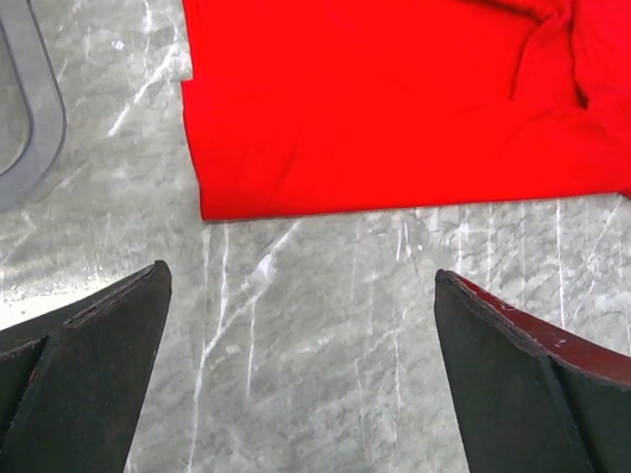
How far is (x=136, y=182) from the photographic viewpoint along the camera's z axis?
0.958 feet

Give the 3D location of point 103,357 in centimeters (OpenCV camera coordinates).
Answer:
(-4.8, 2.7, 10.6)

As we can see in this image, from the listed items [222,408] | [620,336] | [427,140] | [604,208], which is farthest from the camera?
[604,208]

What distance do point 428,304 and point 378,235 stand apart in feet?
0.206

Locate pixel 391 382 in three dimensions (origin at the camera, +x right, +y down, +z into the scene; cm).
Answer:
(5.2, 9.9, 32.0)

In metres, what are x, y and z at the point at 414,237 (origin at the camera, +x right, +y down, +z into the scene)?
(0.075, 0.000, 0.353)

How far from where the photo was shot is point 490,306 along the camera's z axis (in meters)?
0.109

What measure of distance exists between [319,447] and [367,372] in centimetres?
5.7

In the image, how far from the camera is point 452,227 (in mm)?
368

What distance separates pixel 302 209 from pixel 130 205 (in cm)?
11.1

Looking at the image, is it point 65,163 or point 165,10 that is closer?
point 65,163

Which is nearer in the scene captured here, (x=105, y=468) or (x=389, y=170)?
(x=105, y=468)

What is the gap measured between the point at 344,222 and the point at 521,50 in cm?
26.7

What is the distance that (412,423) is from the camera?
319mm

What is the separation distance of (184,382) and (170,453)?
3.9cm

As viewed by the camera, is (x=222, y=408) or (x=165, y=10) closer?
(x=222, y=408)

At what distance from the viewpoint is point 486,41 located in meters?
0.426

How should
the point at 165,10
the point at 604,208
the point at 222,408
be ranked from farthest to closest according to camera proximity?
the point at 604,208 → the point at 165,10 → the point at 222,408

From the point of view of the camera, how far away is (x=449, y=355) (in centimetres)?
13.4

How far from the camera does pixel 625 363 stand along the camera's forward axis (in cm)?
7.9

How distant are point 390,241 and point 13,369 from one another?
0.290 m

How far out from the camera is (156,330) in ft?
0.458

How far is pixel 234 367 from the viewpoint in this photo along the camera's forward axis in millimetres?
287
